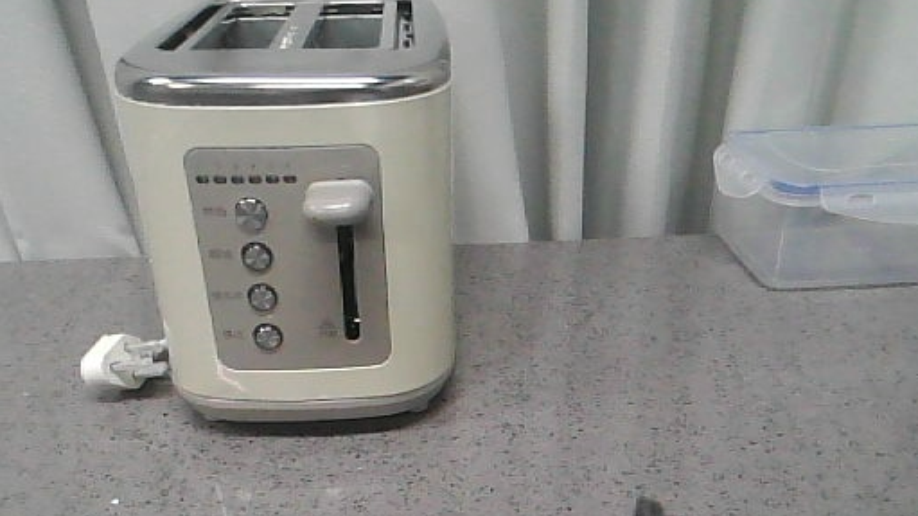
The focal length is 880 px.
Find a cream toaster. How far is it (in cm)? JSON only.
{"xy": [286, 119], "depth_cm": 36.8}
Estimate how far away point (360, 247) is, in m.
0.400
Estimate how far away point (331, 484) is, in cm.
42.5
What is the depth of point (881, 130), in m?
0.660
